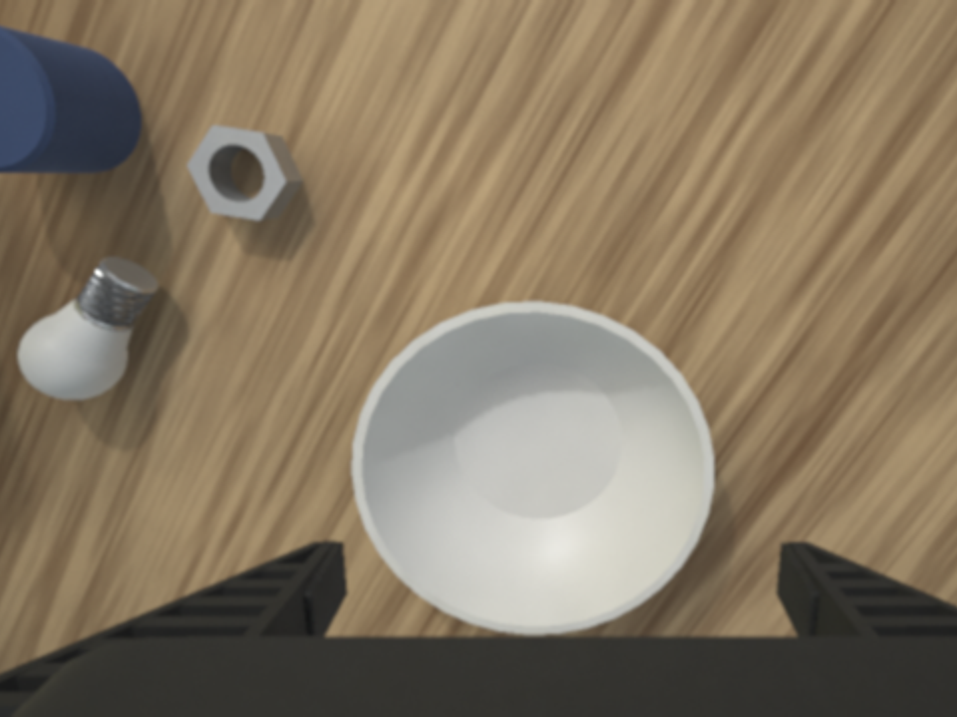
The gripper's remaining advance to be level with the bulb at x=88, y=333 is 0.089 m.
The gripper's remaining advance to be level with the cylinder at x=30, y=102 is 0.072 m.
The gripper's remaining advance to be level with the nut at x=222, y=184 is 0.103 m.
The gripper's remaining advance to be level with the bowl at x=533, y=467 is 0.106 m.
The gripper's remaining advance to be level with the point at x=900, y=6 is 0.106 m.
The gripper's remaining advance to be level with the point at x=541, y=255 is 0.109 m.
